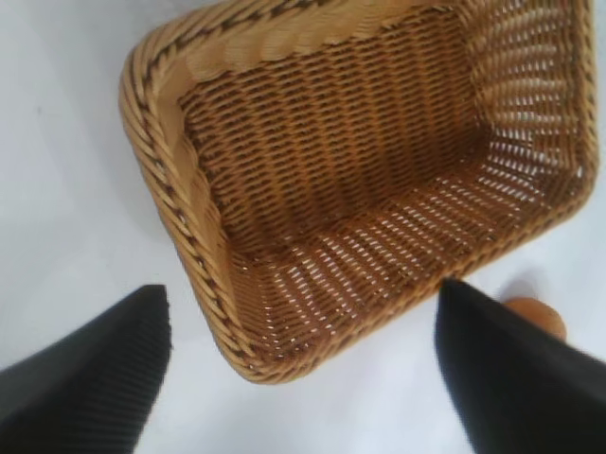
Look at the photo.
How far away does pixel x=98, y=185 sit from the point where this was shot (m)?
0.283 m.
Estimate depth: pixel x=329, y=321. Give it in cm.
28.1 cm.
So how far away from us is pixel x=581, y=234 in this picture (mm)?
508 mm.
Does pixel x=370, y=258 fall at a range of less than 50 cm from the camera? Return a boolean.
True
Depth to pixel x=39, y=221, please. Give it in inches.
10.8 in.
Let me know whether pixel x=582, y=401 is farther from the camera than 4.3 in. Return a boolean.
False
